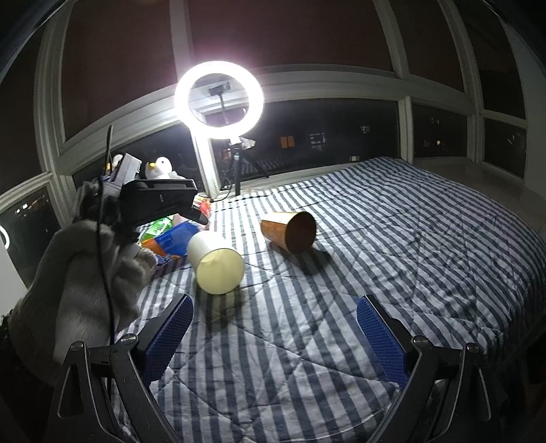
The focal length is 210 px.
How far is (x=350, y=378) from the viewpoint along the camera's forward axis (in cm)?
16.5

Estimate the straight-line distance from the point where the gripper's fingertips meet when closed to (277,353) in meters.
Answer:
0.121

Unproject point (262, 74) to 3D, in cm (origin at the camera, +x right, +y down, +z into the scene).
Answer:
(-3.8, -54.7, 56.2)

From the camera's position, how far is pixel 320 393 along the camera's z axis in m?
0.157

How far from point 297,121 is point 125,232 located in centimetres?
74.1

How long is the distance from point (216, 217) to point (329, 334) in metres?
0.438

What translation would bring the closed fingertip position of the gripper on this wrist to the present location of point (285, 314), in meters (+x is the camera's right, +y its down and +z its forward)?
(0.013, 0.064, 0.125)

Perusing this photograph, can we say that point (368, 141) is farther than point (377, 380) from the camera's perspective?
Yes

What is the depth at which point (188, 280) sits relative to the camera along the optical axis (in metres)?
0.344

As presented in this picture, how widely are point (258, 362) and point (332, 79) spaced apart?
84.9 centimetres

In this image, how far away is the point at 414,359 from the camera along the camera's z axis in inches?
2.24

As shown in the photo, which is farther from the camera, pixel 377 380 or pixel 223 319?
pixel 223 319

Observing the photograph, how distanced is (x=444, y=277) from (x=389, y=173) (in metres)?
0.448

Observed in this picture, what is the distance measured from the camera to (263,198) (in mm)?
618

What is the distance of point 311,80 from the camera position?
59.4 cm

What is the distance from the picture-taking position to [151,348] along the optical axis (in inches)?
2.56

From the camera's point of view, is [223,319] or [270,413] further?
[223,319]

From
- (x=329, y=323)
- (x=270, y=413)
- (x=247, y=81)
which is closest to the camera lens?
(x=270, y=413)

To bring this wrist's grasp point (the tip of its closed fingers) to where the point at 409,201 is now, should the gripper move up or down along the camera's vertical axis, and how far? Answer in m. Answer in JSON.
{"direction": "up", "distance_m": 0.120}

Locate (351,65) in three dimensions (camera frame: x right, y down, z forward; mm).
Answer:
(312, -679, 595)

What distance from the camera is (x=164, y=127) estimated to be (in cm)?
62.2

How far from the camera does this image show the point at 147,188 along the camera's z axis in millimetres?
176

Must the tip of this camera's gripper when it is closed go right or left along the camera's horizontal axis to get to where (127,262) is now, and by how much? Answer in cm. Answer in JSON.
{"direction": "left", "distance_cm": 11.8}

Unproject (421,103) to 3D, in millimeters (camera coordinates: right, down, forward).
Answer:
(728, -652, 687)

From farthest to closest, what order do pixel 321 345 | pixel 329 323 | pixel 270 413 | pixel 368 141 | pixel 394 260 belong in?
1. pixel 368 141
2. pixel 394 260
3. pixel 329 323
4. pixel 321 345
5. pixel 270 413

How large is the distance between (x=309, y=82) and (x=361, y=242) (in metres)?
0.608

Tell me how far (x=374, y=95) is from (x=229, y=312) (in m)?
0.918
